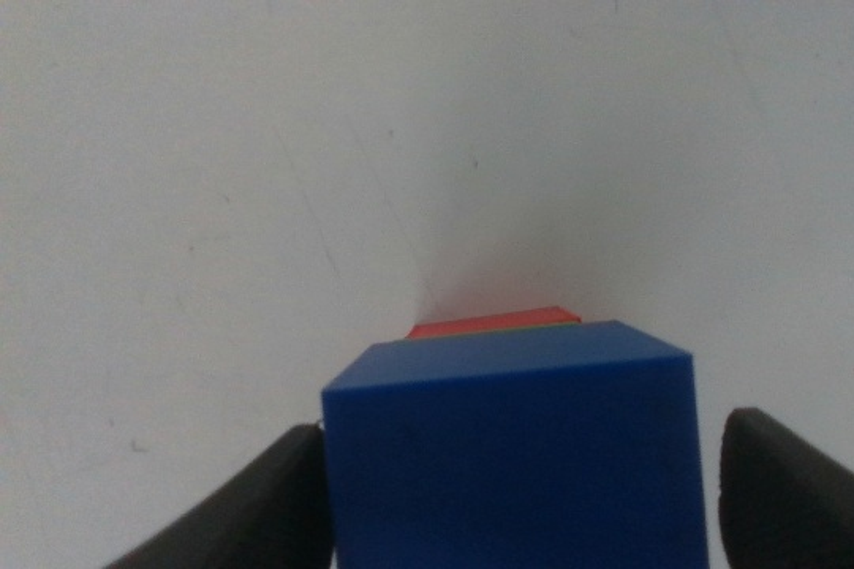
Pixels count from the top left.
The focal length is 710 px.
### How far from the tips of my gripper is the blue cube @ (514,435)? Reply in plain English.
Straight-line range from the fingertips to the blue cube @ (514,435): 1.9 centimeters.

